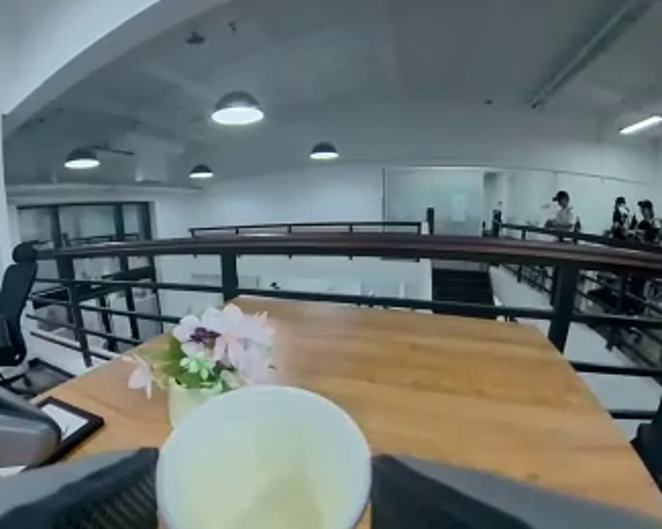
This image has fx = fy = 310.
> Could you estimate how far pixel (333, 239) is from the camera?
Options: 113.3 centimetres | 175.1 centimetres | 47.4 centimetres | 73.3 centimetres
113.3 centimetres
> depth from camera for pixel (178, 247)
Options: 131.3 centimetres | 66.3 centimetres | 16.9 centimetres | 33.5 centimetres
131.3 centimetres
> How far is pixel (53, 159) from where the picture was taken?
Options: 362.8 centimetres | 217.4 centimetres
362.8 centimetres
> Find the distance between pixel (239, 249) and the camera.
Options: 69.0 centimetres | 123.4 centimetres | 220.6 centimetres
123.4 centimetres
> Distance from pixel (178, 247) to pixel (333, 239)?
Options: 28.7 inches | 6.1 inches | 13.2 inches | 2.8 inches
28.7 inches
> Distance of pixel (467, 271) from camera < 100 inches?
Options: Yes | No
No
